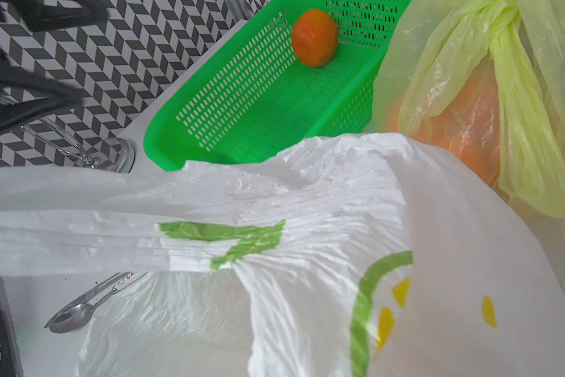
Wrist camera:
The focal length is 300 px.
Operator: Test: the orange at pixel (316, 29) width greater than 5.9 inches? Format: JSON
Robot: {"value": false}
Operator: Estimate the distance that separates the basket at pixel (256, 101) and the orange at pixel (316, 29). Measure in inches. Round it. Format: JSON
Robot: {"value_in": 6}
